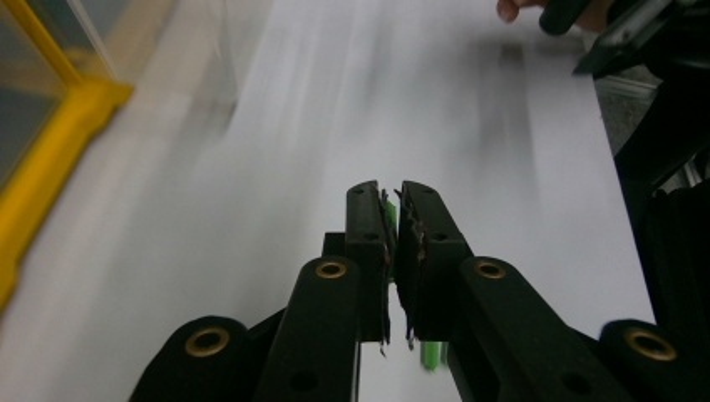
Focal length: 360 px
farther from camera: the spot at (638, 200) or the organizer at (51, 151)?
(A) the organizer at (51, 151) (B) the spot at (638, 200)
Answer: B
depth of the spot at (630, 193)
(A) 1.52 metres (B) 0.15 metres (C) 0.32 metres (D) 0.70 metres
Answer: C
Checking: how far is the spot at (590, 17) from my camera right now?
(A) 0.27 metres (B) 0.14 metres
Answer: A
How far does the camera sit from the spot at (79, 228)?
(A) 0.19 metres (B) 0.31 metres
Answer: A
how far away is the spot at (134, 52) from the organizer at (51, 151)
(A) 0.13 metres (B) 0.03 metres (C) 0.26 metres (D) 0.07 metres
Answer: D
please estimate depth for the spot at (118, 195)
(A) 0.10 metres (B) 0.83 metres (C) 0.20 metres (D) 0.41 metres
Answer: C
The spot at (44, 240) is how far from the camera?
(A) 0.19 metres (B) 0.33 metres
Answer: A
